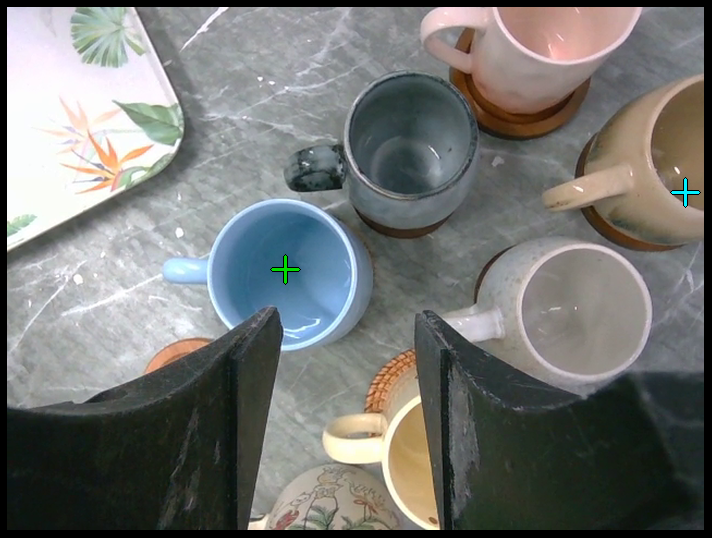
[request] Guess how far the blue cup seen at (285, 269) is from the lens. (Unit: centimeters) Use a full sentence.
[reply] In camera coordinates, the blue cup seen at (285, 269) has a depth of 33.8 centimeters.
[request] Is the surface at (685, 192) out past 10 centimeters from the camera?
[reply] Yes
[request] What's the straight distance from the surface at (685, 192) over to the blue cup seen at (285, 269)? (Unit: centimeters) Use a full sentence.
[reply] The estimated distance from the blue cup seen at (285, 269) to the surface at (685, 192) is 30.4 centimeters.
